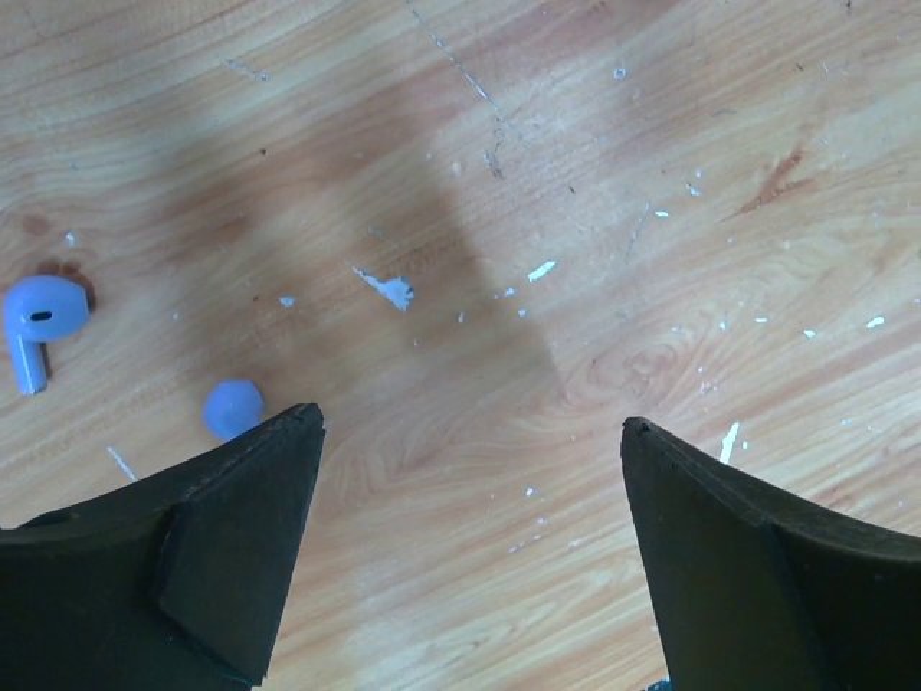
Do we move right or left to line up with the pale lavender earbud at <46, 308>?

Left

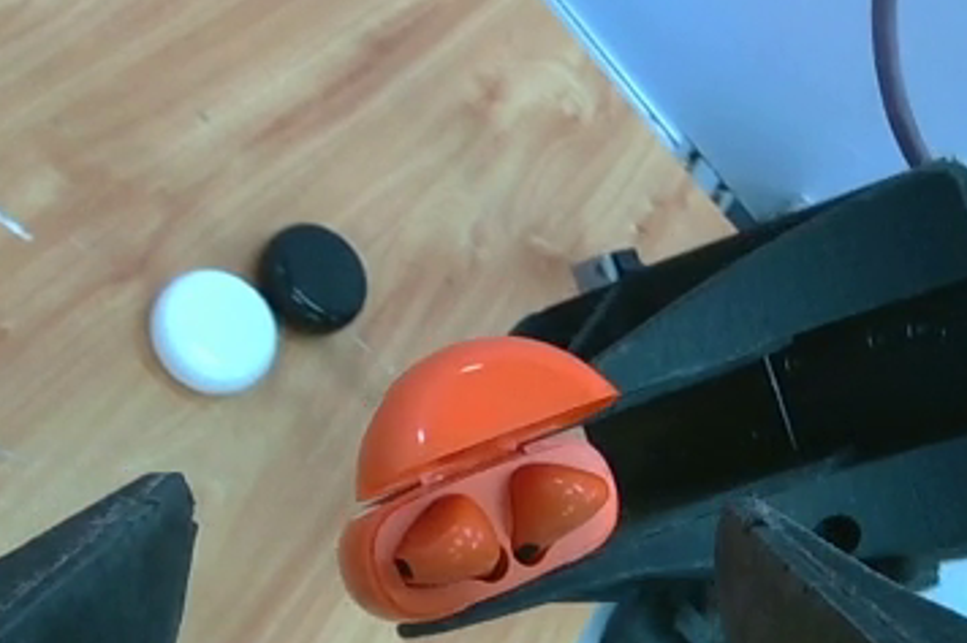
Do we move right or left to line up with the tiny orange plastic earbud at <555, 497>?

Right

